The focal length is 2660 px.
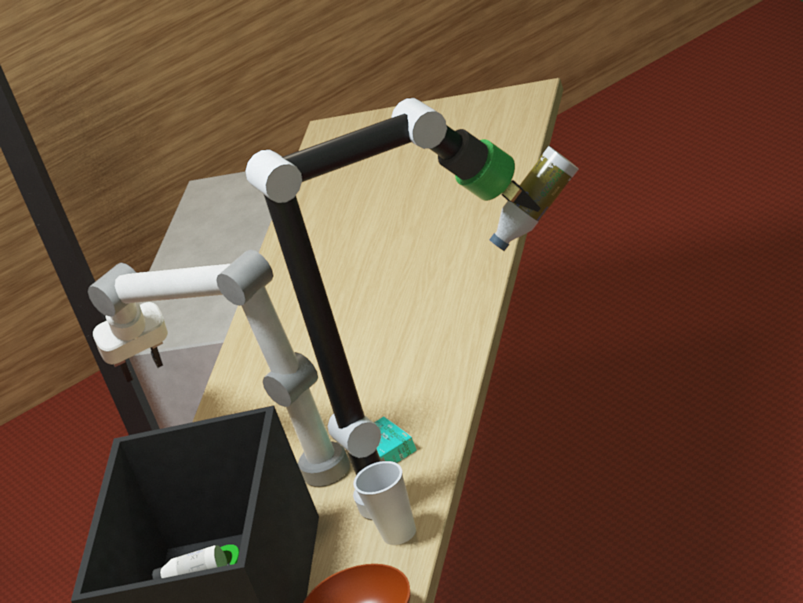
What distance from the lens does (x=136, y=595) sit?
373.8 centimetres

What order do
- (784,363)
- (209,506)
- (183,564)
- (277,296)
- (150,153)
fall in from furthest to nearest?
(150,153) > (784,363) > (277,296) > (209,506) > (183,564)

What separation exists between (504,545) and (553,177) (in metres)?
1.57

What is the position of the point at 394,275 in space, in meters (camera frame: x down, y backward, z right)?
(-0.044, -4.641, -0.012)

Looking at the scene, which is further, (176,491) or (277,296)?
(277,296)

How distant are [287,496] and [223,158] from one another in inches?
98.86

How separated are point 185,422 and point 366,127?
1.80m

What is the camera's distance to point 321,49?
21.026 ft

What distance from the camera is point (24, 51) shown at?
605.0 cm

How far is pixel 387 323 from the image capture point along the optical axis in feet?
14.84

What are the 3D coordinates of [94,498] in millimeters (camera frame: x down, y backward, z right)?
(443, -5996, -692)

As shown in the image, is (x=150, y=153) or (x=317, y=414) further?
(x=150, y=153)

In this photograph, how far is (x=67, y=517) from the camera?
5.96 metres

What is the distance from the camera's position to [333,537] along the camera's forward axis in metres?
4.07

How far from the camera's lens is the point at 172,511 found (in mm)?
4124

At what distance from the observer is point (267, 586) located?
3.78 metres

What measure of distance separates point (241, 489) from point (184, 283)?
12.90 inches
